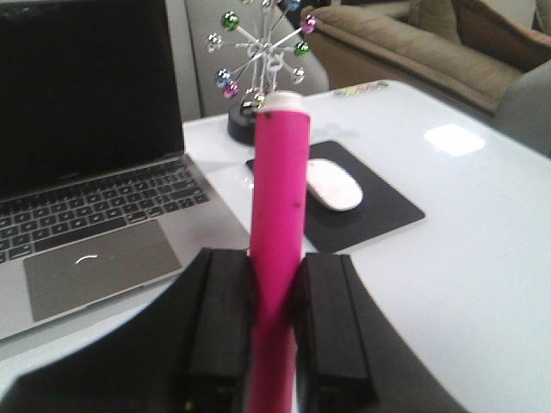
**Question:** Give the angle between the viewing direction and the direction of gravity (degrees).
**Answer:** 50

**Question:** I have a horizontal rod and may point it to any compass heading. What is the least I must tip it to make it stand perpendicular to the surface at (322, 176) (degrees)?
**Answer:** 87

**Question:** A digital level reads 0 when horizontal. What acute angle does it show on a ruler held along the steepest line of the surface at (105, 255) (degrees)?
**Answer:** 0

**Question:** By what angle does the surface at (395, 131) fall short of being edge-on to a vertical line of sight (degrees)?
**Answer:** 90

